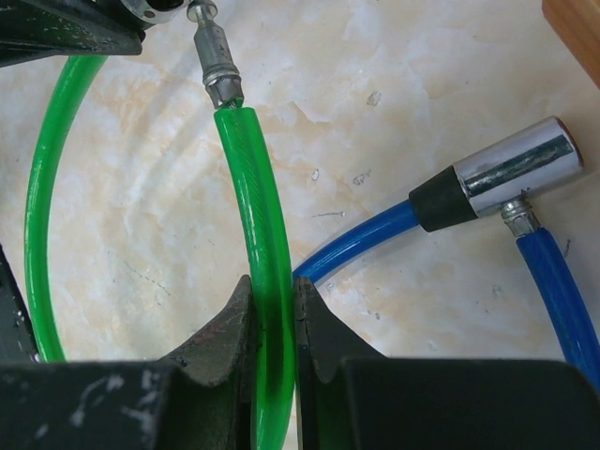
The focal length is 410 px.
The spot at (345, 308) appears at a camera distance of 207 mm.
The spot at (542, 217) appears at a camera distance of 164 mm.
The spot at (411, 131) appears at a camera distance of 189 mm.
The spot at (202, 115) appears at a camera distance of 249 mm.
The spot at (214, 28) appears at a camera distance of 120 mm.
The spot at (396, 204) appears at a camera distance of 193 mm.
